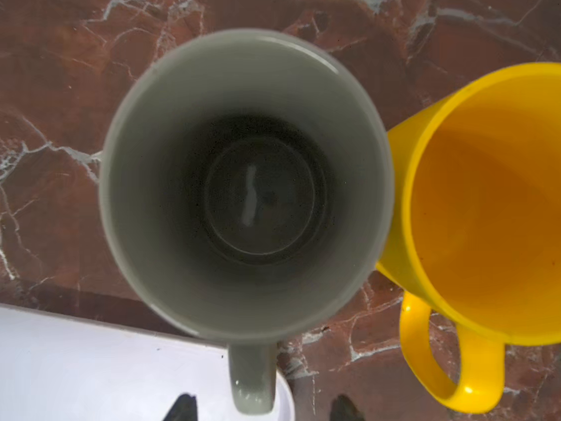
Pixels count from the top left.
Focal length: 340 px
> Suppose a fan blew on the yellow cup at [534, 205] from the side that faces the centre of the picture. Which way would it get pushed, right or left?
right
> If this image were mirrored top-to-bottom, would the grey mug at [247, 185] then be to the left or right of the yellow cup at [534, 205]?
left
